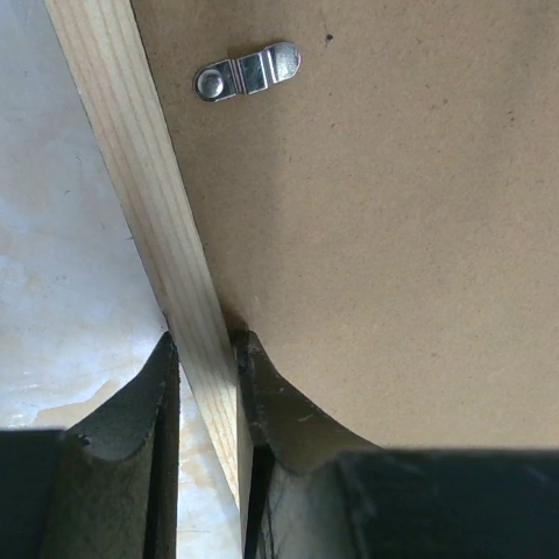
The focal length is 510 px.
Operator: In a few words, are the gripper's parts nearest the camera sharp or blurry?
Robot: Blurry, out of focus
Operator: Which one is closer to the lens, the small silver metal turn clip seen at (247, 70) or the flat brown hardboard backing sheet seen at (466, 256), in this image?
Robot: The small silver metal turn clip
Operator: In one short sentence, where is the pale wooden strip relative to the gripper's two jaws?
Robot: The pale wooden strip is between the gripper's two jaws.
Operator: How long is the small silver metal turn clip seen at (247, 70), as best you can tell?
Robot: 25mm
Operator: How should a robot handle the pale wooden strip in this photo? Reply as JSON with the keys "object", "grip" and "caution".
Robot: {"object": "pale wooden strip", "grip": "close the jaws on its two opposite sides", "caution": "use moderate force to avoid denting the wood"}
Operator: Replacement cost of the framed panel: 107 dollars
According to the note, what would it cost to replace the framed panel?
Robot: 107 dollars
